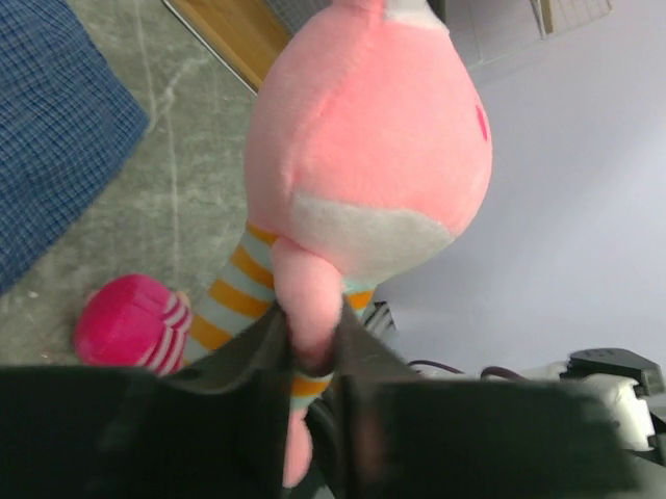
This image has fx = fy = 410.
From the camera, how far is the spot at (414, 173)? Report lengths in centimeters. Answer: approximately 11.0 cm
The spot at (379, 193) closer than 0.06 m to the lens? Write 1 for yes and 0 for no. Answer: 0
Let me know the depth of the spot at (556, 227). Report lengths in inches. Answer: approximately 28.4 in
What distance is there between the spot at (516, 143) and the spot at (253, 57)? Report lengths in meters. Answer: approximately 0.468 m
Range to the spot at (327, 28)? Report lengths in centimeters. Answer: approximately 11.2 cm
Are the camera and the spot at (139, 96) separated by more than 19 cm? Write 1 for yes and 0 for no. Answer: 1
